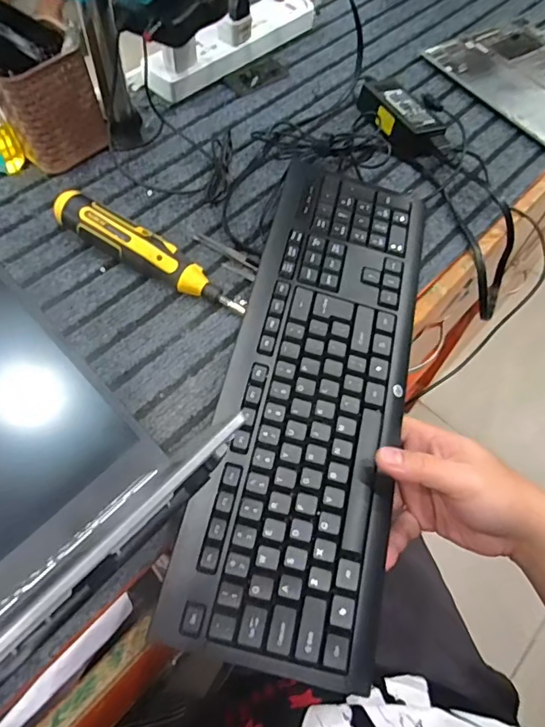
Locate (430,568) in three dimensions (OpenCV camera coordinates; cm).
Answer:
(17.7, 22.9, 56.7)

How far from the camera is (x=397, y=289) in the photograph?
465mm

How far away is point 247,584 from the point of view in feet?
1.112

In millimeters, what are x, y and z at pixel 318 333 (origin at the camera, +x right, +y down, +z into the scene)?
(39, -26, 428)

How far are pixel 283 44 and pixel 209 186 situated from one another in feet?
0.951

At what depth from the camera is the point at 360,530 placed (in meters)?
0.367

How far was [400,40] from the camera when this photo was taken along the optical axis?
0.698m

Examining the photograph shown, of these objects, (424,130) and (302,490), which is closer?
(302,490)

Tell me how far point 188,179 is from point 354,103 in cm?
23.8

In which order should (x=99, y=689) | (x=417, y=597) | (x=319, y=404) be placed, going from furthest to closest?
1. (x=417, y=597)
2. (x=319, y=404)
3. (x=99, y=689)

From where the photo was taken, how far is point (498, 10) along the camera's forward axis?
29.38 inches

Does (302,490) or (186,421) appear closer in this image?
(302,490)

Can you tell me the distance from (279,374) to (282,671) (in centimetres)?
20.5

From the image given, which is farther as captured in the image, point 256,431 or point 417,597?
point 417,597

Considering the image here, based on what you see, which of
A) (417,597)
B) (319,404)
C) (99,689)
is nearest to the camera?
(99,689)

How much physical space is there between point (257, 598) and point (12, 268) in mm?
366

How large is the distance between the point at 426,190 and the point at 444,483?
1.111 feet

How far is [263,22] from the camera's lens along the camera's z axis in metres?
0.652

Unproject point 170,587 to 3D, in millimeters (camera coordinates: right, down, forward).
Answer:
(-67, 147, 332)

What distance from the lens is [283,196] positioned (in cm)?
49.0

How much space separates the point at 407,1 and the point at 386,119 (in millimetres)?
327

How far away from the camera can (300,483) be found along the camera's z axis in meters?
0.373

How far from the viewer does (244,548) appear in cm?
34.8
